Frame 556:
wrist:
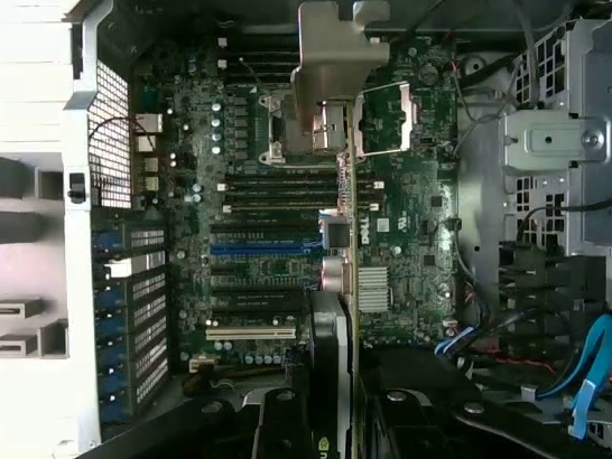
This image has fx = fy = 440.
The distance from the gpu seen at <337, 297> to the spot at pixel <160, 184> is 13 inches.
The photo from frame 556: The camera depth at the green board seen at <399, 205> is 17 inches.
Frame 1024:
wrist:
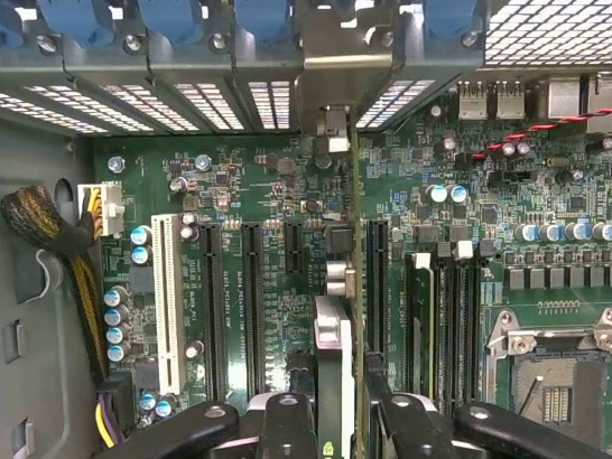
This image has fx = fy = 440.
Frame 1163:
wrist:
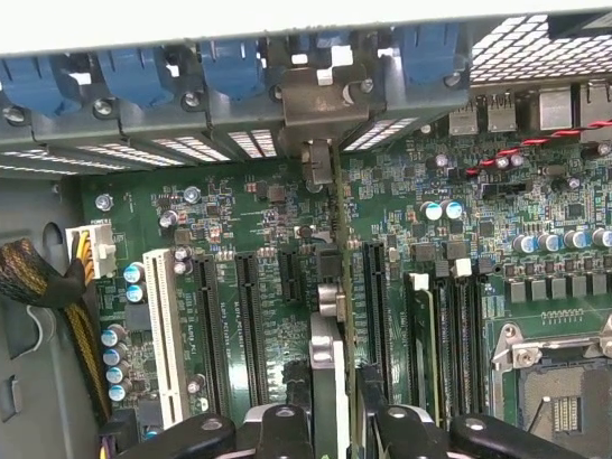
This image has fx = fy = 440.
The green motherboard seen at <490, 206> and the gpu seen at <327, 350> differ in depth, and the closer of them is the gpu.
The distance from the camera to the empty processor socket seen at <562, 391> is 9 inches.
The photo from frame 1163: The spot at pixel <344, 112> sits 4 inches from the camera.
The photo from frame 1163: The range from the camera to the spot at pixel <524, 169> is 8 inches.
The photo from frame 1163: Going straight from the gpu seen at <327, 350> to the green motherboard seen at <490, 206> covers 5 inches.
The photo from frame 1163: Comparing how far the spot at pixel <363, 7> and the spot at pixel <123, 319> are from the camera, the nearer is the spot at pixel <363, 7>.
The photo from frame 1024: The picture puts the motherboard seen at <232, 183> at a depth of 9 inches.
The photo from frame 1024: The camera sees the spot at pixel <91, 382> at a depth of 9 inches.
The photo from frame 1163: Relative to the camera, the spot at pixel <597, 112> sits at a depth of 7 inches.
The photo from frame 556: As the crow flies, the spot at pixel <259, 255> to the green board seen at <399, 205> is 6 inches.
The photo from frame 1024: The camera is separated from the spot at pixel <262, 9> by 4 inches.
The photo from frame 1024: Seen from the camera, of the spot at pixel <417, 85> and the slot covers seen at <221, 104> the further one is the slot covers seen at <221, 104>.
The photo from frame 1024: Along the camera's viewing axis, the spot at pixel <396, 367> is 9 inches out.
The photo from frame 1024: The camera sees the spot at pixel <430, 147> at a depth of 9 inches.
